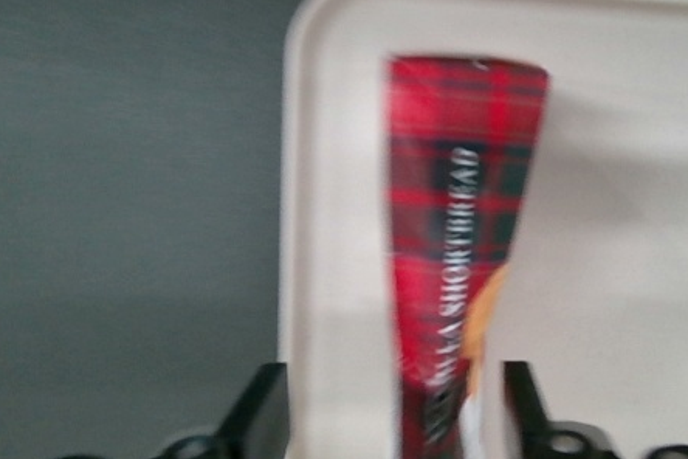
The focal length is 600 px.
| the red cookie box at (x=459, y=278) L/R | right |
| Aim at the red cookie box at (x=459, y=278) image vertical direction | up |
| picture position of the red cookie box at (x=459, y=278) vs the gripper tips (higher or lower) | higher |
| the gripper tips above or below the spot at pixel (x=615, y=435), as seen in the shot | above |
